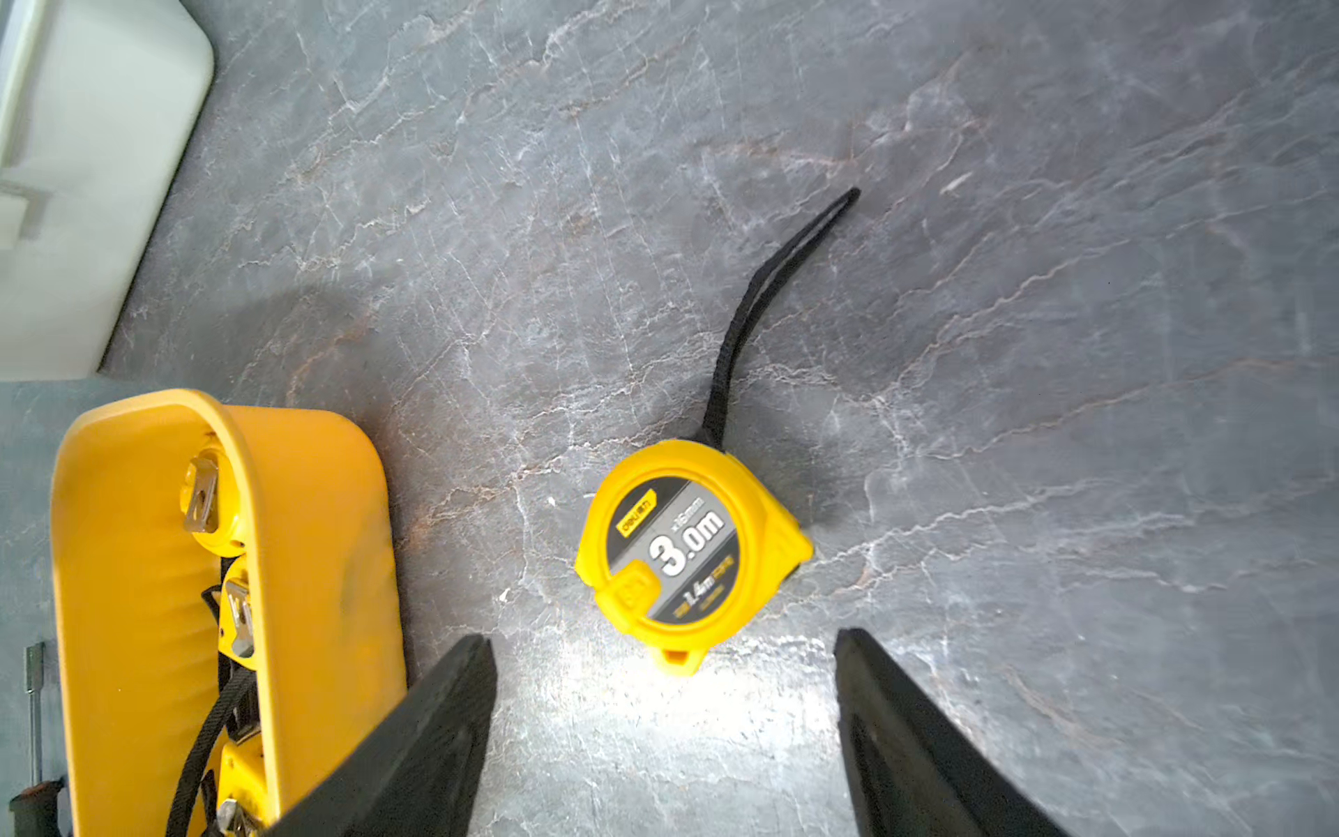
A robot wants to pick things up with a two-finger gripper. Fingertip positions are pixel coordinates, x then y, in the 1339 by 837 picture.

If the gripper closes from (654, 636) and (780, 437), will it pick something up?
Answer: Yes

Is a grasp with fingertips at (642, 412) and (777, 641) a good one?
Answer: Yes

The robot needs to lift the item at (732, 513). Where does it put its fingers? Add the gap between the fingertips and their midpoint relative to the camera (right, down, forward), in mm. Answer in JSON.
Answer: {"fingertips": [[627, 430], [775, 634]], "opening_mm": 81, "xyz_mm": [13, 39, 162]}

